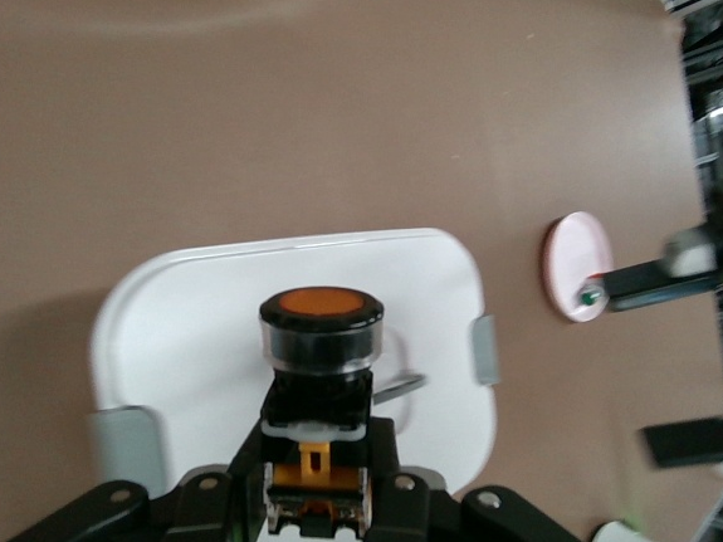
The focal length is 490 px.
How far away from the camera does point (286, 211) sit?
1.680ft

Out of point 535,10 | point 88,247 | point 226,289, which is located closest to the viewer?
point 226,289

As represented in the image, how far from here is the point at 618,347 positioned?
0.914 m

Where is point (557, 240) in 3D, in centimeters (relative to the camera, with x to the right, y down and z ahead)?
(31.2, -4.8, 78.3)

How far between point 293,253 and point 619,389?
0.811 m

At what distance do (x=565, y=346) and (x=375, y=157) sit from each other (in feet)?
1.543

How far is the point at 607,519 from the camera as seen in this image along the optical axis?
86.6 cm

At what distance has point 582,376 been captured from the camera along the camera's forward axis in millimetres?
838

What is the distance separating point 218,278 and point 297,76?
0.312 metres

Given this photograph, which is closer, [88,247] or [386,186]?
[88,247]

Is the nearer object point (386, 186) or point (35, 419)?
point (35, 419)

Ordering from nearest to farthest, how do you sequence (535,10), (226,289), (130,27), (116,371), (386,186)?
(116,371), (226,289), (130,27), (386,186), (535,10)

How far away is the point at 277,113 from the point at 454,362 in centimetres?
31.1

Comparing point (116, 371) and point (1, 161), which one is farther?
point (1, 161)

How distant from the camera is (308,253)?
34.8 cm

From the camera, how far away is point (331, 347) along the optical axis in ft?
0.401

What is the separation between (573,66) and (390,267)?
2.283 feet

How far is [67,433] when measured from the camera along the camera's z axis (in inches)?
15.07

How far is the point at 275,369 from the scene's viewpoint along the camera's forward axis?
0.431 feet

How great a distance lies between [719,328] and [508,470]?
2.859 feet

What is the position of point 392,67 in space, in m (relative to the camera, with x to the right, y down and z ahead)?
(0.039, -0.255, 0.613)

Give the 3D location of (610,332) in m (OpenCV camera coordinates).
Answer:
(0.458, 0.114, 0.901)

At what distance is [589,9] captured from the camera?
35.96 inches
